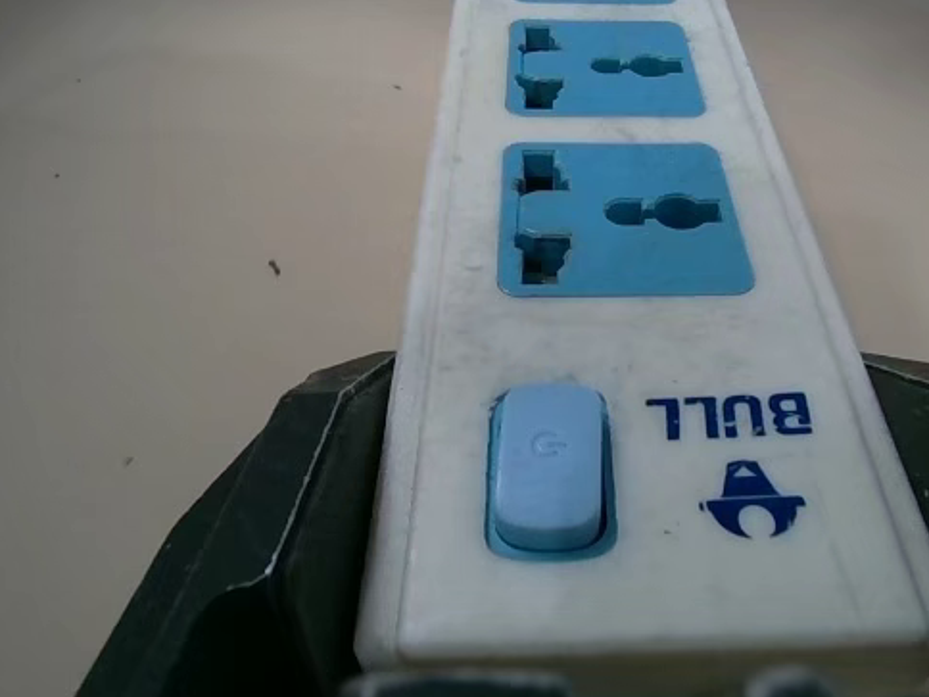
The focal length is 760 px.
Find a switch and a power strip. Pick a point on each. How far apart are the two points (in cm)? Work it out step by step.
Switch: pixel (547, 456), depth: about 7.0 cm
Power strip: pixel (645, 496), depth: about 7.0 cm
Difference across the image: about 1.0 cm
Depth difference = 7.0 - 7.0 = 0.0 cm
Straight-line distance = sqrt(difference across the image^2 + depth difference^2) = sqrt(1.0^2 + 0.0^2) = 1.0 cm
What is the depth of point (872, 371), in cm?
8.5
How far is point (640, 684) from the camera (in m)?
0.065
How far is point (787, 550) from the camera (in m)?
0.067
